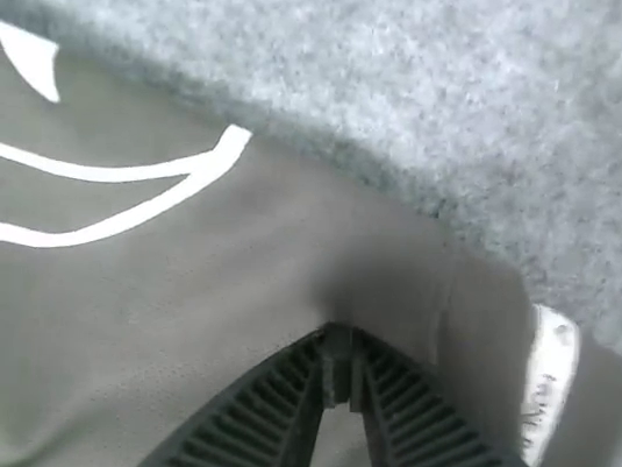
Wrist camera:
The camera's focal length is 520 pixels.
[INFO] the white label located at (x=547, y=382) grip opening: 0.5 inches.
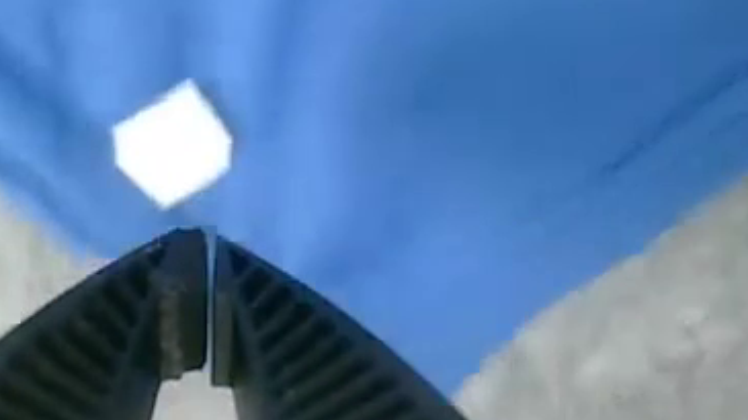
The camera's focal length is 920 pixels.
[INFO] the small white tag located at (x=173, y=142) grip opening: 0.8 inches.
